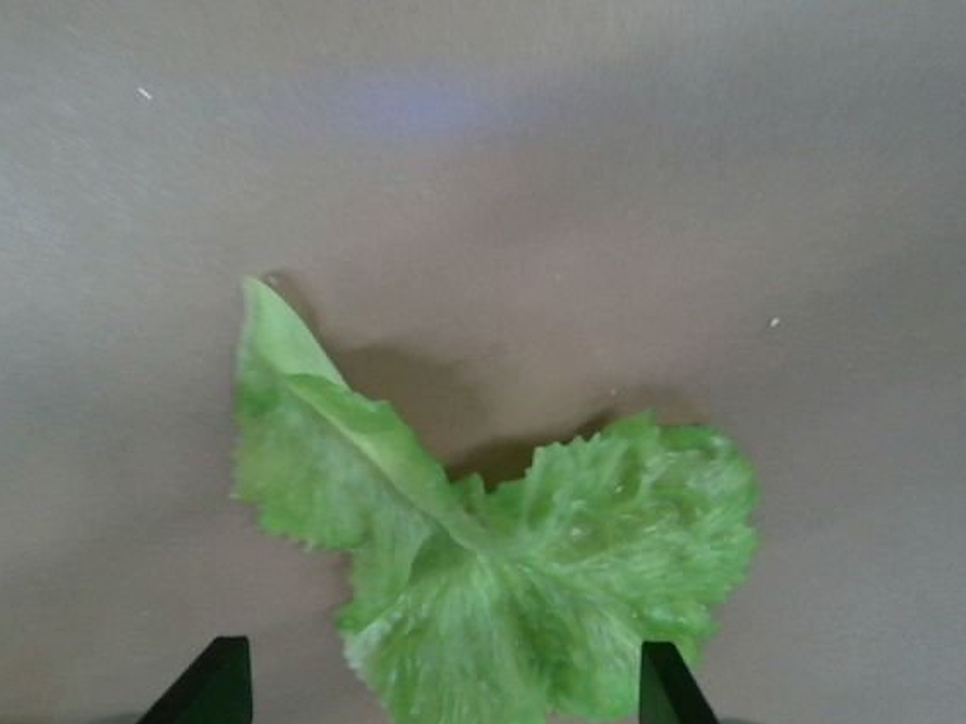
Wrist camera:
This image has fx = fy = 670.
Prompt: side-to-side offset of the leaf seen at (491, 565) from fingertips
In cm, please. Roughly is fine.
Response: 1 to the right

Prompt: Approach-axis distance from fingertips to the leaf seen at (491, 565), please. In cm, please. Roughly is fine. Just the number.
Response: 3

